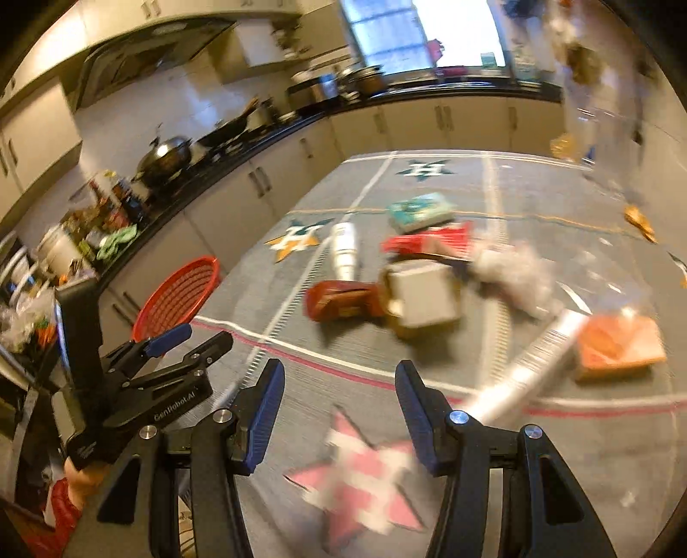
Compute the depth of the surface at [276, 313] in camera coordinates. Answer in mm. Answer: 277
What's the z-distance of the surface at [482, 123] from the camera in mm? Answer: 1025
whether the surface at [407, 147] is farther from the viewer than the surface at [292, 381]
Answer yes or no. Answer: yes
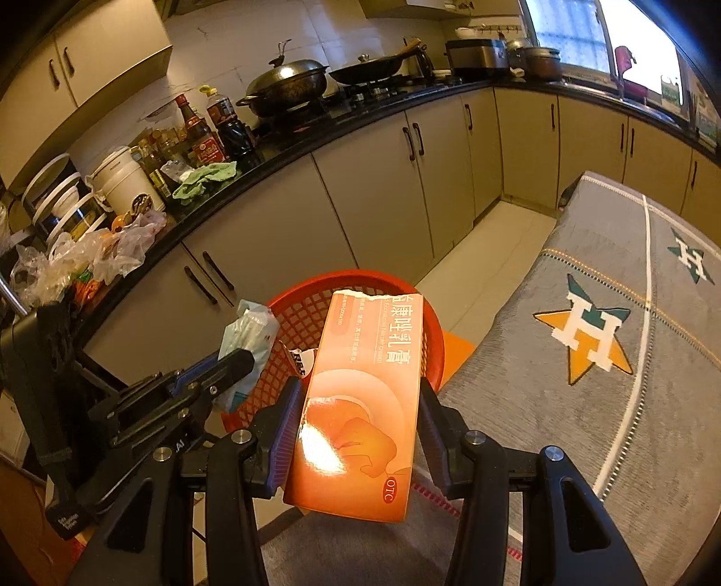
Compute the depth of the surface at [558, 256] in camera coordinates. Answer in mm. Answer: 218
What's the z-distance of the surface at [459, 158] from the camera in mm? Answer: 1012
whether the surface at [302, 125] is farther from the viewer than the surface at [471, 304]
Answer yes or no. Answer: no
